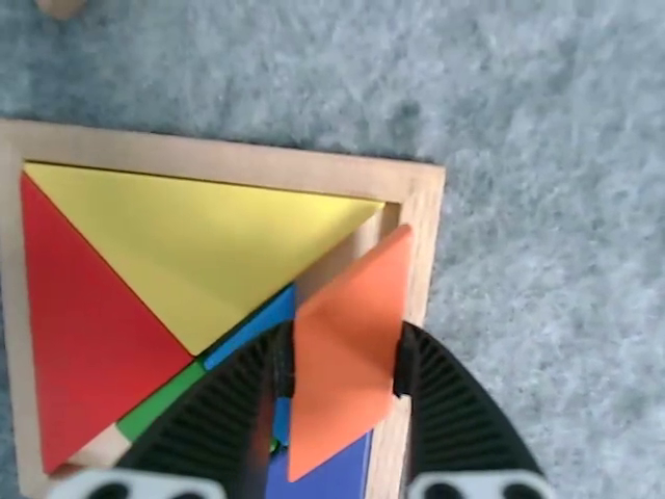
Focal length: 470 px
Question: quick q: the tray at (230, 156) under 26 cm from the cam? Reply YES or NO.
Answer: YES

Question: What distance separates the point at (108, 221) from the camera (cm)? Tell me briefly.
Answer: The estimated depth of the point at (108, 221) from the camera is 12.6 cm.

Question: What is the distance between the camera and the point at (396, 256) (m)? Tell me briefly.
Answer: The point at (396, 256) sits 0.105 m from the camera.

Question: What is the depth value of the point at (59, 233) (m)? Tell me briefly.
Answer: The range from the camera to the point at (59, 233) is 0.128 m.

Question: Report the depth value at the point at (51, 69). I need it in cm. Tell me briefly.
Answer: From the lens, the point at (51, 69) is about 12.7 cm away.

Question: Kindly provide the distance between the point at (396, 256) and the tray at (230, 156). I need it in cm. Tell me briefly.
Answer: From the point at (396, 256) to the tray at (230, 156) it is 5.1 cm.

